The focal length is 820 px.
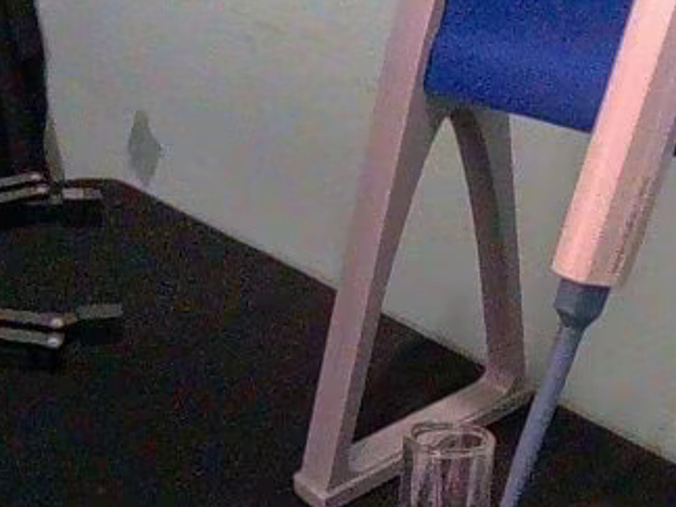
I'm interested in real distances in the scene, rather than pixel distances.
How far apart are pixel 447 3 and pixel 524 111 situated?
0.198ft

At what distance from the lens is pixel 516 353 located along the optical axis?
1.565 ft

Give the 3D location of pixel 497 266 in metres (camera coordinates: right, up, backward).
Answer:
(0.087, -0.007, -0.445)

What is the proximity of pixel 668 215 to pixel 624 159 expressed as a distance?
0.177 metres

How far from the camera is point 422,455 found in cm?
14.8

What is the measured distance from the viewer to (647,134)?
9.91 inches

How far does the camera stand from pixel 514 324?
467 millimetres

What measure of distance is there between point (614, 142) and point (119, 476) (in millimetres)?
309

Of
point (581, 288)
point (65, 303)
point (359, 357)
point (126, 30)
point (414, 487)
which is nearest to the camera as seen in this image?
point (414, 487)

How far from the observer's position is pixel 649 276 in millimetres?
427

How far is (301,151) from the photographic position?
2.112 ft

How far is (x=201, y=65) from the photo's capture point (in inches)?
28.31

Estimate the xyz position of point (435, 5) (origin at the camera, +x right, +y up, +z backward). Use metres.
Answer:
(0.040, 0.100, -0.345)

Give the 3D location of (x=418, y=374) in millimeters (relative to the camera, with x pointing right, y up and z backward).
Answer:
(52, -79, -526)

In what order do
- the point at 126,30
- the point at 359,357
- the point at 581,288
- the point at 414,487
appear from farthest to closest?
the point at 126,30 > the point at 359,357 > the point at 581,288 > the point at 414,487

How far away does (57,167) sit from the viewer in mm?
1004

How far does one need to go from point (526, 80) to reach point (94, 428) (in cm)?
31.1

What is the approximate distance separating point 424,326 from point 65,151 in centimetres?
56.3

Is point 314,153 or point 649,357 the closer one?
point 649,357

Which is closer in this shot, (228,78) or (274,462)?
(274,462)

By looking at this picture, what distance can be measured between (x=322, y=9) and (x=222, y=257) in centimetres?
22.3

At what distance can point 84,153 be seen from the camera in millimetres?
940

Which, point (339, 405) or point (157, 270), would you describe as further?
point (157, 270)
